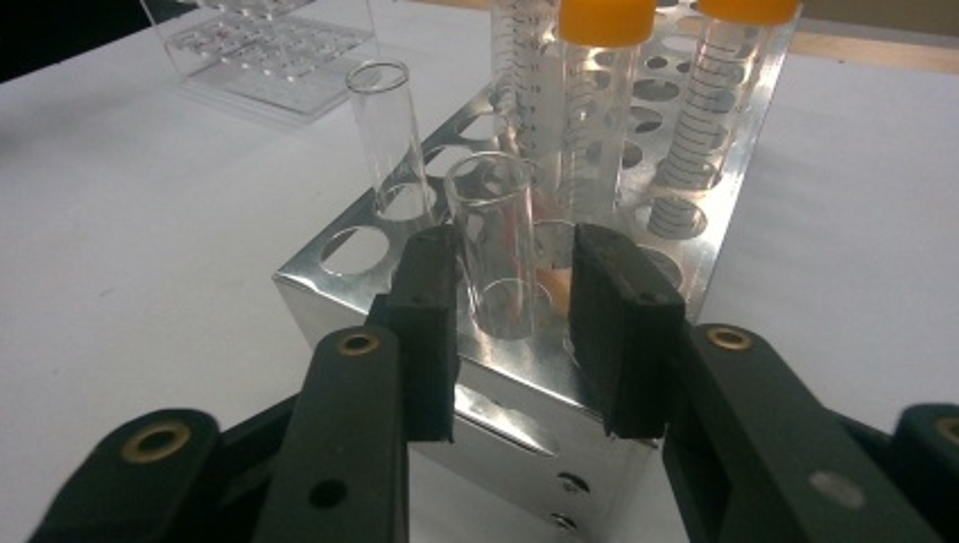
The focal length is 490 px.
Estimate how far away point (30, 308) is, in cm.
22.9
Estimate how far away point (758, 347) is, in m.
0.070
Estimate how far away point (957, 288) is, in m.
0.201
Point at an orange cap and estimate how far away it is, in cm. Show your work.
Position in the image: (600, 23)
Opposite edges: (559, 23), (652, 23)
Apparent span = 652 - 559 = 93 px
Physical span ≈ 2.0 cm
Distance from the camera = focal length * physical span / apparent span = 490 * 2.0 / 93 = 10.5 cm
